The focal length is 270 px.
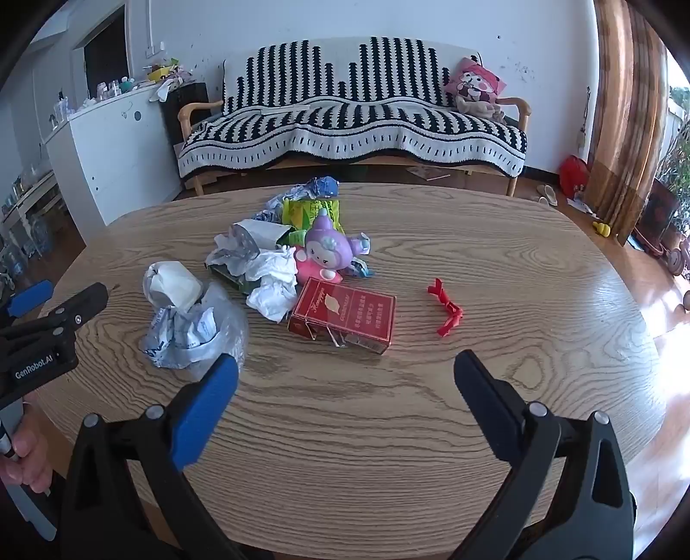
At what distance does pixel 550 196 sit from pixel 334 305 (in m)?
1.947

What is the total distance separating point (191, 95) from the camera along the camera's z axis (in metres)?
1.137

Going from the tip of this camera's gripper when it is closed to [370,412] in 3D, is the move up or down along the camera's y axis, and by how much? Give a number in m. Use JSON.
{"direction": "down", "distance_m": 0.068}

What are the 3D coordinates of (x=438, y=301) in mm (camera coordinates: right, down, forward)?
(99, 21, 274)

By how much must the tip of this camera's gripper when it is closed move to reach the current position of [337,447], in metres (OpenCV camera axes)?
(-0.009, 0.091, 0.045)

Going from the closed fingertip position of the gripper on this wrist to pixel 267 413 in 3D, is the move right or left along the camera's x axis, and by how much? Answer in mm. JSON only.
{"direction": "left", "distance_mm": 67}

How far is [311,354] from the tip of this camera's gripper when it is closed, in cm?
11.5

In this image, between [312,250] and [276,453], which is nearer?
[276,453]

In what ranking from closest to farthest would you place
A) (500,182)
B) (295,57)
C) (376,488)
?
(376,488), (295,57), (500,182)

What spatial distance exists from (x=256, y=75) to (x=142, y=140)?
0.796m

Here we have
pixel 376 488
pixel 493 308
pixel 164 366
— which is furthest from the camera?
pixel 493 308

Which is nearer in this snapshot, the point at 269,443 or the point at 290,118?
the point at 269,443

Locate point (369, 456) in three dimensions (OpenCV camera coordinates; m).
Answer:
(0.017, 0.132, 0.168)

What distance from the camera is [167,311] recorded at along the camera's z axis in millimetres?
206

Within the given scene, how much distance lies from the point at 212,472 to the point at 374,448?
134mm

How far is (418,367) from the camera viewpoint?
22.1 centimetres

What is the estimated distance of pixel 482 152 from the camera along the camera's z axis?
92.3 cm

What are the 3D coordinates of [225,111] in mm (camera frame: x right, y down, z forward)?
(-741, -1041, 1241)

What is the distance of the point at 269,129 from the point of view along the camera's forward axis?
93.2 cm

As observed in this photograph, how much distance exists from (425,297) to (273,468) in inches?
8.81

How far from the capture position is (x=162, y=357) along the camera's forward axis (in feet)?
0.654

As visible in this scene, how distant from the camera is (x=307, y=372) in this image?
222 millimetres

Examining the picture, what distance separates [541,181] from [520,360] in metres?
2.224

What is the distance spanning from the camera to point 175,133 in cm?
129.4

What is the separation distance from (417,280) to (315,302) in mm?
128

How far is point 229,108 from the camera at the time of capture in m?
1.235

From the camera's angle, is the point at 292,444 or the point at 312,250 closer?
the point at 292,444
